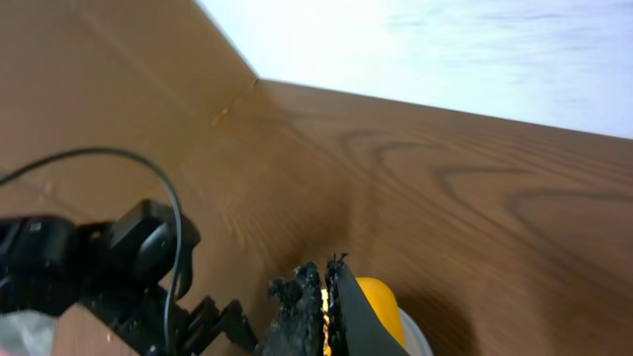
- closest to lens, pixel (302, 79) or pixel (25, 305): pixel (25, 305)
- closest to lens, pixel (251, 201) or pixel (572, 221): pixel (572, 221)
- closest to lens, pixel (402, 192) or pixel (323, 88): pixel (402, 192)
- lens-to-pixel (363, 247) distance (millimeters): 403
- line length pixel (251, 201) to pixel (302, 79) (millimeters): 325
